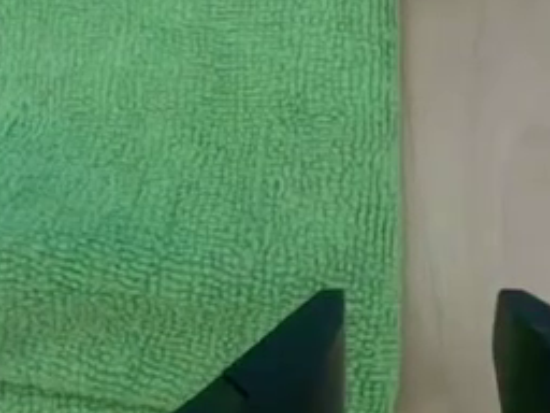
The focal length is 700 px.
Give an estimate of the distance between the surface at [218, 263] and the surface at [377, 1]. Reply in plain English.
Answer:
Somewhere around 7.1 centimeters.
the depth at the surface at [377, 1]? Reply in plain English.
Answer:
It's about 16.1 centimeters away.
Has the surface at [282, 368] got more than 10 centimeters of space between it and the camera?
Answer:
nope
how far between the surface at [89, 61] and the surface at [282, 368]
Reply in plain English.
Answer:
Straight line: 11.0 centimeters.
